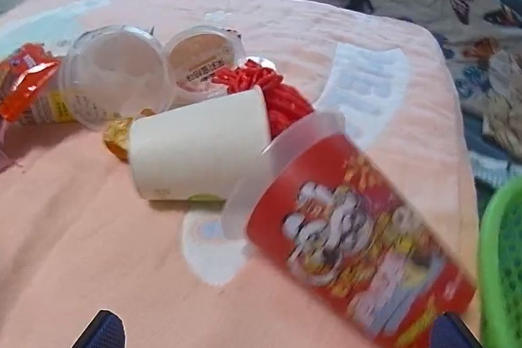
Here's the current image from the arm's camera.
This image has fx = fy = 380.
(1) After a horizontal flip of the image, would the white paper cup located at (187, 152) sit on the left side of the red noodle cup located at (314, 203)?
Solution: No.
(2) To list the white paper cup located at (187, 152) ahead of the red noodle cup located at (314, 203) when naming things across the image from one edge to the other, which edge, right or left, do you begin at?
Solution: Left.
